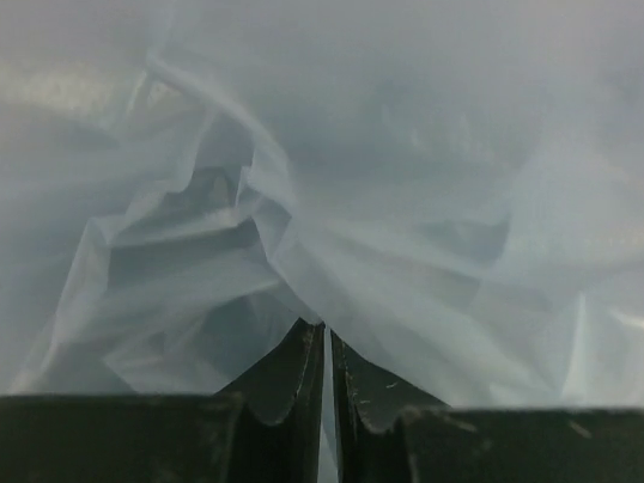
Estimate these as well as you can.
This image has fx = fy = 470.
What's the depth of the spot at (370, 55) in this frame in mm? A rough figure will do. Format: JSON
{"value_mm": 135}

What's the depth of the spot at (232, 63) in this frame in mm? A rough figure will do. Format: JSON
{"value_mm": 134}

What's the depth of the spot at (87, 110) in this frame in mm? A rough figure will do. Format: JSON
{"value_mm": 136}

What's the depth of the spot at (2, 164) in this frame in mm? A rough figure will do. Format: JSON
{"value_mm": 139}

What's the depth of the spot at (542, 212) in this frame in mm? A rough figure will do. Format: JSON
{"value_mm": 147}

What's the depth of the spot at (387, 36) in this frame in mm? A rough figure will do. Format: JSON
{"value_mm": 134}

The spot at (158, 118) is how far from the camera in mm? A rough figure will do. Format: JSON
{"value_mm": 136}

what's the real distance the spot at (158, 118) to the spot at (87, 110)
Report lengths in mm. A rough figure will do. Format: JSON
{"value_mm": 21}

